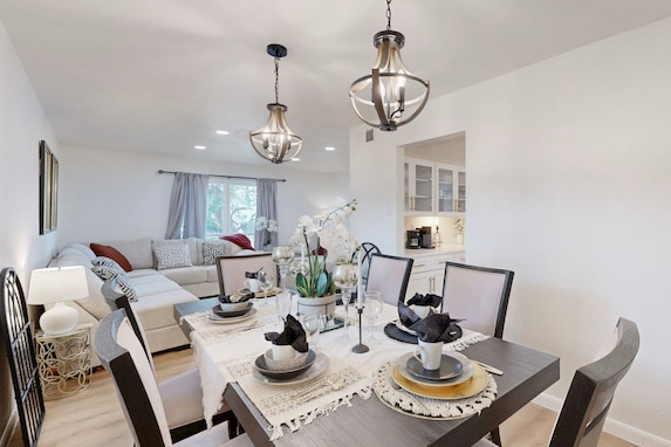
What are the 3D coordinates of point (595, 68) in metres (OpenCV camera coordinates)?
(1.64, -0.98, 1.97)

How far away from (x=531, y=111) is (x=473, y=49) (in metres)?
0.65

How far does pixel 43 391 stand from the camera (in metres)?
2.55

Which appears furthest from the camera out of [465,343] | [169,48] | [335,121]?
[335,121]

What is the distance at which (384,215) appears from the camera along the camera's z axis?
142 inches

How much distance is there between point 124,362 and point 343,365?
71 cm

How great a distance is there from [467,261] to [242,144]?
3.53m

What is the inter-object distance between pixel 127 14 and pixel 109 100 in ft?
5.34

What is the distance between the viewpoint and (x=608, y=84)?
193cm

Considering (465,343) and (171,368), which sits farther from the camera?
(171,368)

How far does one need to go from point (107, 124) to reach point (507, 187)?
14.2ft

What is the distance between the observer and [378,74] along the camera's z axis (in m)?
1.27

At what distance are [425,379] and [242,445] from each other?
721 mm

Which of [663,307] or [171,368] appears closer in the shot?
[663,307]

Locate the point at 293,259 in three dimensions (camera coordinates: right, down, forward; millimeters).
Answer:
(-263, 226, 2091)

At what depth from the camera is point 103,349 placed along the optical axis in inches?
33.8

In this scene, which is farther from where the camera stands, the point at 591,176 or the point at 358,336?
the point at 591,176

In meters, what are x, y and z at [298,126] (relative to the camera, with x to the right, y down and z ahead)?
(-0.44, -1.15, 3.88)

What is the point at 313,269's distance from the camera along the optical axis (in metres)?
1.64

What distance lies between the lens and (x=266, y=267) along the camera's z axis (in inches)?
106

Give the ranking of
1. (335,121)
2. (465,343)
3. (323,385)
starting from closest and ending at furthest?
(323,385), (465,343), (335,121)

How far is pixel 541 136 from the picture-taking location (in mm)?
2238

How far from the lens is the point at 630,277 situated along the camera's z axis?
1.88 meters
